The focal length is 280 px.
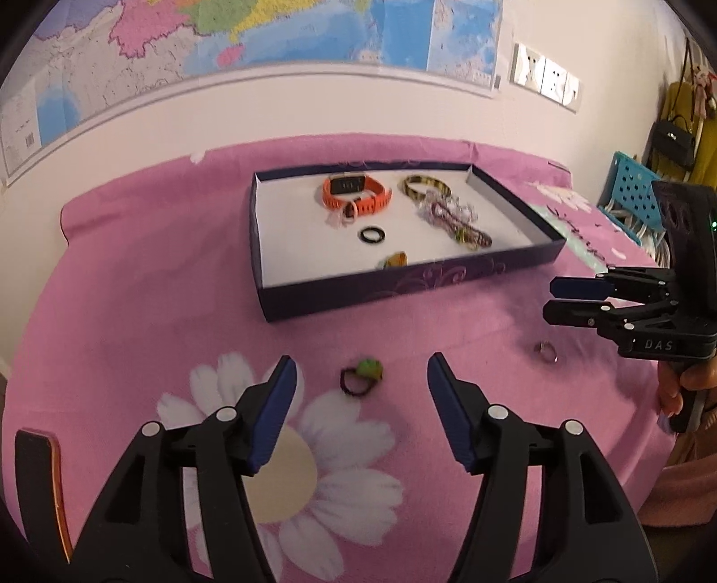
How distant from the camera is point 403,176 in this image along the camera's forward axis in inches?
12.87

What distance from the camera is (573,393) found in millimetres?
144

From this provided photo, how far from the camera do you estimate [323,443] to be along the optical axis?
123 millimetres

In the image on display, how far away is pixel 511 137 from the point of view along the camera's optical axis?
42.6 centimetres

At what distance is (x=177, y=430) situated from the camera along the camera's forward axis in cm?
6.6

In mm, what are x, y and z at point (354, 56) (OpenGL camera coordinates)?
(-9, 313, -273)

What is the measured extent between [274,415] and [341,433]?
0.180 ft

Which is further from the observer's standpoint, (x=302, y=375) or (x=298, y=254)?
(x=298, y=254)

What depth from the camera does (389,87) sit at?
1.046ft

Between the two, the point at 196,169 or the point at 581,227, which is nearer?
the point at 196,169

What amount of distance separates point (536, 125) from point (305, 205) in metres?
0.514

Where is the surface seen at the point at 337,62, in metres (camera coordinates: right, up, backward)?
(-0.032, 0.302, -0.274)

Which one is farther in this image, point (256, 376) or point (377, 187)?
point (377, 187)

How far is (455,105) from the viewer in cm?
36.1

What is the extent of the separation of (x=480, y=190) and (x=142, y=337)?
0.413 meters

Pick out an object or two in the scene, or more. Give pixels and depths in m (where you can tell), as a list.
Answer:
- black handbag [674,138]
- blue perforated basket [637,184]
- pale wall [277,107]: 0.299 m
- large coloured map [251,45]
- purple tray [404,287]: 0.191 m

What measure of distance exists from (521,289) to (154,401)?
0.949ft

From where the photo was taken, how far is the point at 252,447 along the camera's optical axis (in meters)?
0.063
